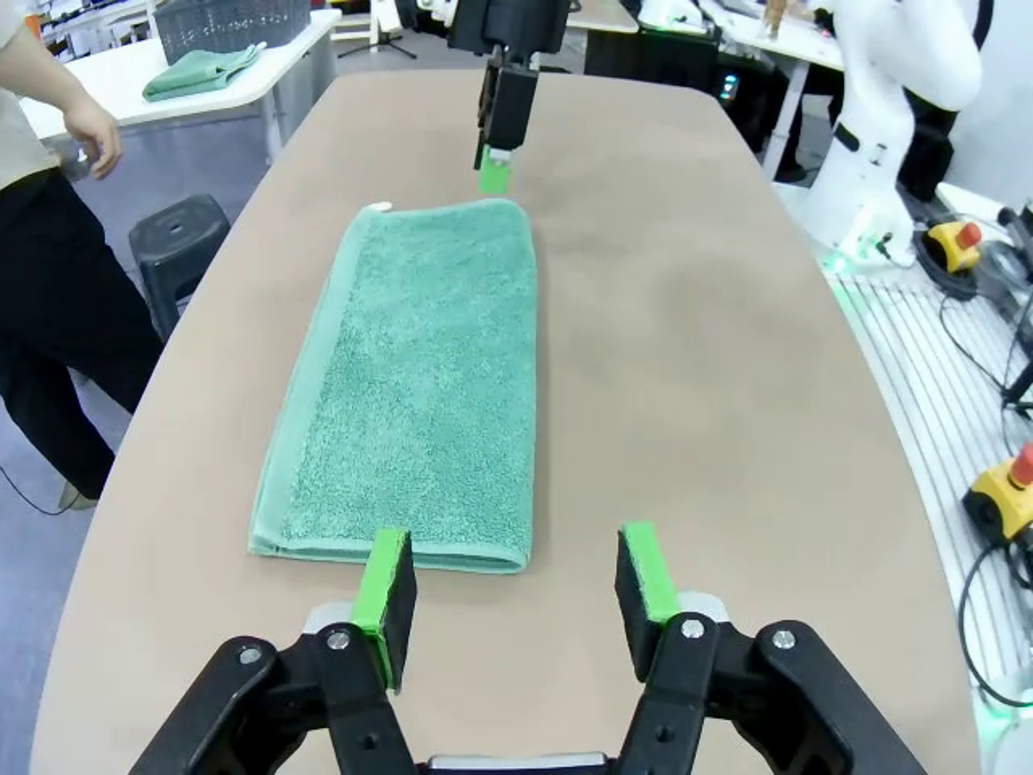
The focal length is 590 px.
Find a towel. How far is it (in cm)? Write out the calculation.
Pixel: (412, 370)
Edges: (295, 370), (536, 389)
Size in the image = √((536 - 295)² + (389 - 370)²) = 242 px
True size ≈ 17.4 cm
Distance from the camera = focal length · true size / size in the image = 590 · 17.4 / 242 = 42.4 cm
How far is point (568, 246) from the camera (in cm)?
52.4
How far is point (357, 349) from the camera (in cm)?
42.0
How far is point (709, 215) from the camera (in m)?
0.577
